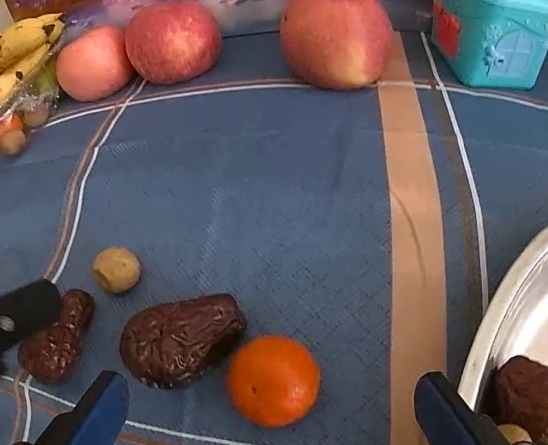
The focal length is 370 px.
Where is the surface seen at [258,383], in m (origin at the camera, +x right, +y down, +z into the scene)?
(-0.005, 0.056, 0.120)

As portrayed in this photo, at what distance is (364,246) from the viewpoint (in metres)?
0.16

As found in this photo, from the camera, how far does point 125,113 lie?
253 millimetres

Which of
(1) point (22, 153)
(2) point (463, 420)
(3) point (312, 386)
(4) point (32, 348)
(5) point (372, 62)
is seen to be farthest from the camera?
(1) point (22, 153)

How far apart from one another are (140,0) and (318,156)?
0.23m

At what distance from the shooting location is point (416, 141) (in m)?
0.19

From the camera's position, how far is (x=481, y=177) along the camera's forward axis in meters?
0.17

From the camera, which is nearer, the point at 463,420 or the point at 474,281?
the point at 463,420

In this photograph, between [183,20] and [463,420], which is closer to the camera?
[463,420]

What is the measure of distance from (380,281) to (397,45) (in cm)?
20.2

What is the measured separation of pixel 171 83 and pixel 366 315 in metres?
0.22

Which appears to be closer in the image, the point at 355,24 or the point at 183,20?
the point at 355,24

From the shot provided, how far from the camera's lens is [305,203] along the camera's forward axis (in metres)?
0.18

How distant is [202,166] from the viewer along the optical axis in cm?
20.6

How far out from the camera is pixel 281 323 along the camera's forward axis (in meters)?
0.15

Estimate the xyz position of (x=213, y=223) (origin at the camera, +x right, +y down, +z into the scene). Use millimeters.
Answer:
(-31, 0, 184)

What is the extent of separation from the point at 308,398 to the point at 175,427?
0.06 m

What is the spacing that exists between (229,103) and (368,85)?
0.09 m

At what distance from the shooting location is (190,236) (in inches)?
7.23

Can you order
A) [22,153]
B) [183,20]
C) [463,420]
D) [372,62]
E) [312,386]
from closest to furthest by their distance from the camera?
1. [463,420]
2. [312,386]
3. [372,62]
4. [183,20]
5. [22,153]

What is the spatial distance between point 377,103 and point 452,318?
0.14m

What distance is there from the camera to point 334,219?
171 millimetres

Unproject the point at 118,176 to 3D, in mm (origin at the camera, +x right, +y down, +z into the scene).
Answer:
(-98, -31, 218)
